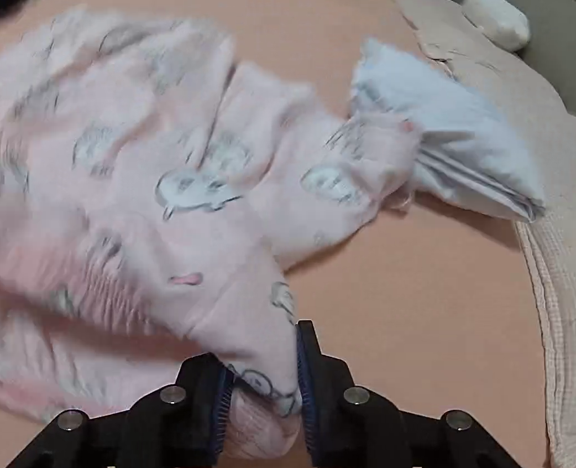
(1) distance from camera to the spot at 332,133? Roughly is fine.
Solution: The z-distance from the camera to the spot at 332,133 is 25cm.
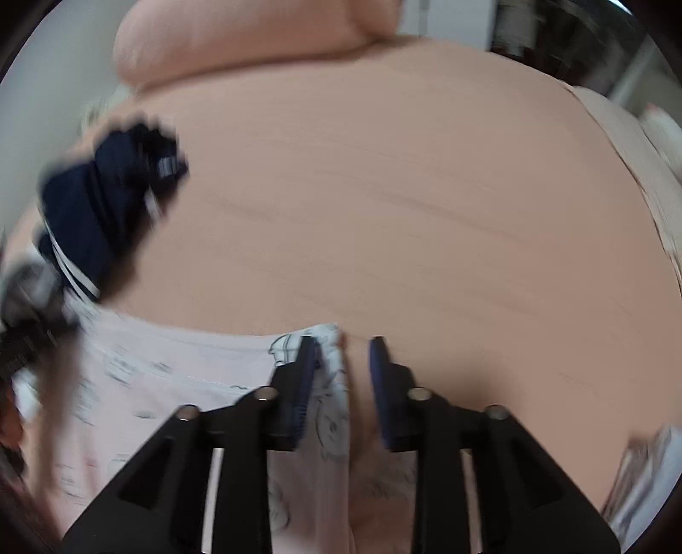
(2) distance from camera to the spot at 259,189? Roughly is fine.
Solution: The z-distance from the camera to the spot at 259,189 is 26cm.
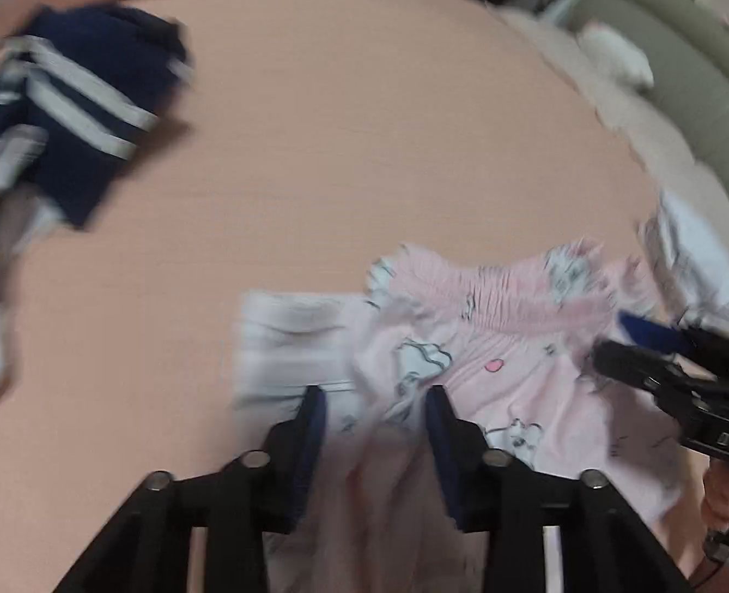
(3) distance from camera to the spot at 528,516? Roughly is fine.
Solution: The z-distance from the camera to the spot at 528,516 is 5cm.
